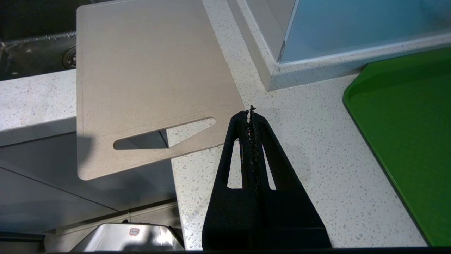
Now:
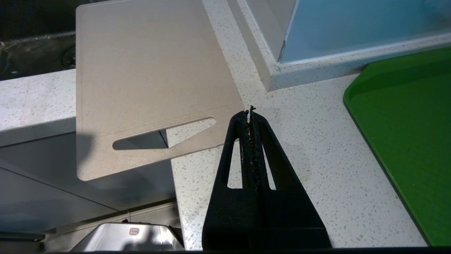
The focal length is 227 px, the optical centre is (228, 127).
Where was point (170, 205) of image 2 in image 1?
[170, 205]
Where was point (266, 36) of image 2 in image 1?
[266, 36]
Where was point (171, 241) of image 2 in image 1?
[171, 242]
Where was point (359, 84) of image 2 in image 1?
[358, 84]
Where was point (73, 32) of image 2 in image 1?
[73, 33]
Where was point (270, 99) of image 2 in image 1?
[269, 99]
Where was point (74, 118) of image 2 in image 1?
[74, 118]
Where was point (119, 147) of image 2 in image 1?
[120, 147]
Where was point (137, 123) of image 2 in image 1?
[138, 123]
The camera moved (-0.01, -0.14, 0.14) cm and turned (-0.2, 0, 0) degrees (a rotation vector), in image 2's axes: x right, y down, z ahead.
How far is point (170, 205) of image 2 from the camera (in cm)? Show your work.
Same point in image 1: (170, 205)
Lens distortion: small
With the camera's turn undone = (170, 205) rotated by (0.2, 0, 0) degrees = (170, 204)
Parallax in y = 204 - 205 = -1 px, too small to triangulate
Estimated depth ~ 116.8 cm
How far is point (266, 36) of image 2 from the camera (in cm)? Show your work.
Same point in image 1: (266, 36)
Lens distortion: small
With the camera's turn undone = (266, 36) rotated by (0.2, 0, 0) degrees = (266, 35)
Parallax in y = 35 - 36 = -1 px, too small to triangulate
Estimated depth ~ 34.7 cm
